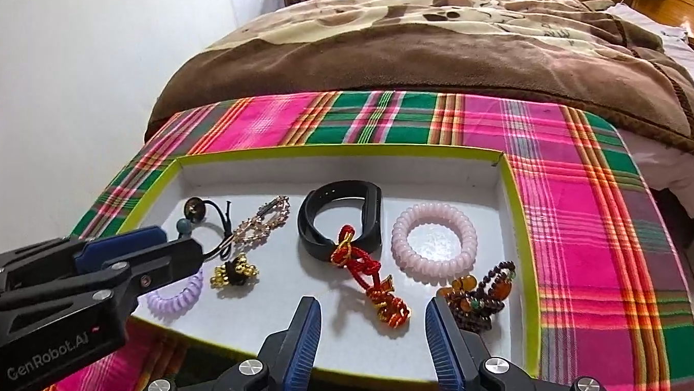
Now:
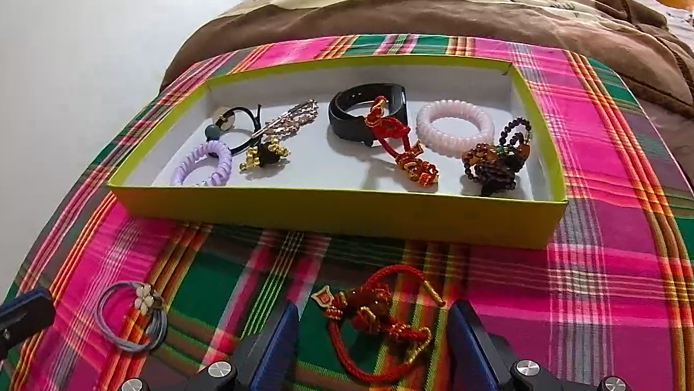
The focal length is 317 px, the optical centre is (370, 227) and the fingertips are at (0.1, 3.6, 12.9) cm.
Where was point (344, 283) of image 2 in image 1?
out of view
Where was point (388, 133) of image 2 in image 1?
[356, 268]
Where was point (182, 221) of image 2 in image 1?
[160, 334]
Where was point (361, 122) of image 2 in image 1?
[328, 255]
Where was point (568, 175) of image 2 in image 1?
[553, 297]
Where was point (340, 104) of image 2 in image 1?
[310, 211]
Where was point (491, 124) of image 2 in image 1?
[475, 238]
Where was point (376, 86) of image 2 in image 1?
[351, 184]
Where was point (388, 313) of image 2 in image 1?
out of view
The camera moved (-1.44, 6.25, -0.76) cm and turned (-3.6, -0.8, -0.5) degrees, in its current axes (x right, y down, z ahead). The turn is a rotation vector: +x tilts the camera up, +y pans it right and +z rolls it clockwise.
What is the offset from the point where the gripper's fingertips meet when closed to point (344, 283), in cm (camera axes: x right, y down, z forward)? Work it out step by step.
Match in image 1: out of view, so can't triangulate
Depth by eye ≈ 14.0 cm
Right of the camera = (x - centre x) · depth / focal length = (344 - 370) · 14.0 / 317 = -1.1 cm
Down from the camera = (y - centre y) · depth / focal length = (283 - 227) · 14.0 / 317 = 2.5 cm
From the fingertips = (right, down, depth) - fingertips = (-1.1, 2.5, 14.0) - (0.1, 3.6, 12.9) = (-1.2, -1.1, 1.1) cm
Is that point where the fingertips would close? maybe
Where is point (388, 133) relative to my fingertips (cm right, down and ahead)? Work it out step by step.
Match in image 1: (356, 268)
Lens distortion: small
Without the rotation = (356, 268) rotated by (3.6, 0.8, 0.5) degrees = (360, 248)
Shift in y = 248 - 133 = 115 px
Pixels from centre = 248 - 227 = 21 px
Depth = (focal length · move down - pixels from centre · move ahead) / shift = (317 · 6.25 - 21 · (-0.76)) / 115 = (1981.25 - (-15.96)) / 115 = 1997.21 / 115 = 17.4 cm
Right of the camera = (x - centre x) · depth / focal length = (388 - 370) · 17.4 / 317 = 1.0 cm
Down from the camera = (y - centre y) · depth / focal length = (133 - 227) · 17.4 / 317 = -5.2 cm
From the fingertips = (right, down, depth) - fingertips = (1.0, -5.2, 17.4) - (0.1, 3.6, 12.9) = (0.9, -8.8, 4.5) cm
Is that point where the fingertips would close? no
